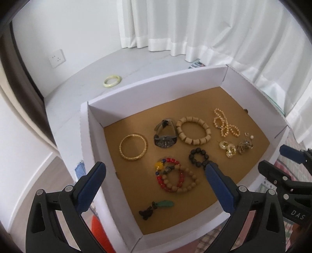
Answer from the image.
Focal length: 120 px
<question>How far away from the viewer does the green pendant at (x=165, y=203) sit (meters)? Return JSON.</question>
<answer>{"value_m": 0.197}</answer>
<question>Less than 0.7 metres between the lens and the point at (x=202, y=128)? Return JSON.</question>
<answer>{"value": true}</answer>
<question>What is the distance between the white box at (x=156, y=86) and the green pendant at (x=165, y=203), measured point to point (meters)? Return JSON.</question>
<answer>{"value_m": 0.265}</answer>
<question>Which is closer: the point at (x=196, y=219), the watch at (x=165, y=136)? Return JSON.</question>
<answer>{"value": "point at (x=196, y=219)"}</answer>
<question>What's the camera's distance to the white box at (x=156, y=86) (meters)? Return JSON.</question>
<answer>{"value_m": 0.285}</answer>
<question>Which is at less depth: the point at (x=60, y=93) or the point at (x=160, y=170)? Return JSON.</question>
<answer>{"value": "point at (x=160, y=170)"}</answer>
